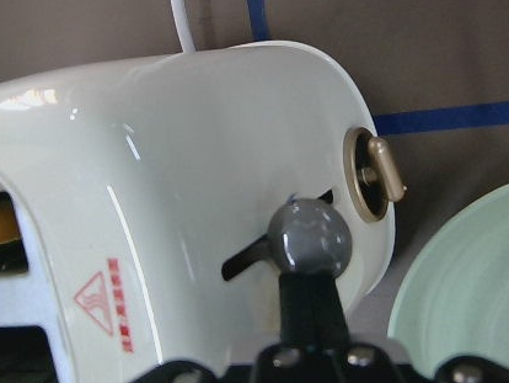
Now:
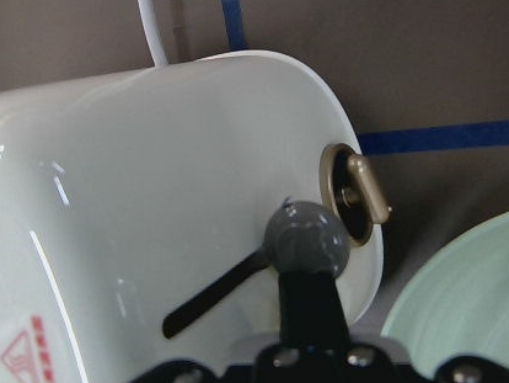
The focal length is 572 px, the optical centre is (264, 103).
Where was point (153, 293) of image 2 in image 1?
[212, 235]
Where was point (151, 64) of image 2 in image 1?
[180, 51]
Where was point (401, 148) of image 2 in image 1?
[414, 128]
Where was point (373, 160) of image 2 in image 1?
[389, 141]
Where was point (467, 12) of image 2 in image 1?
[477, 2]
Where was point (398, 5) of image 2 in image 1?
out of view
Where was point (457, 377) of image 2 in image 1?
on the gripper
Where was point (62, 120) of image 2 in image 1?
[129, 86]
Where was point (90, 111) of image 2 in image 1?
[152, 80]
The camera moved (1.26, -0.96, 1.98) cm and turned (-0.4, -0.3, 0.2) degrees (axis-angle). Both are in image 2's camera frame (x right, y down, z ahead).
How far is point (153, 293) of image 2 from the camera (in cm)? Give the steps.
In image 1: (212, 235)
Lens distortion: small
With the camera's turn undone = (212, 235) rotated by (0.4, 0.3, -0.2) degrees = (216, 231)
Shift in x = 216 − 153 = 63 px
Pixels from centre = 216 − 264 = -48 px
Depth = (focal length × move right − pixels from centre × move ahead) / shift = (572 × 1.26 − (-48) × 1.98) / 63 = (720.72 − (-95.04)) / 63 = 815.76 / 63 = 12.9 cm
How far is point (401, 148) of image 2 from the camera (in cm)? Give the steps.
In image 1: (414, 128)
Lens distortion: small
With the camera's turn undone = (414, 128) rotated by (0.4, 0.3, -0.2) degrees = (417, 124)
Shift in y = 124 − 148 = -24 px
Pixels from centre = 124 − 103 = 21 px
Depth = (focal length × move down − pixels from centre × move ahead) / shift = (572 × (-0.96) − 21 × 1.98) / (-24) = (-549.12 − 41.58) / (-24) = -590.7 / (-24) = 24.6 cm
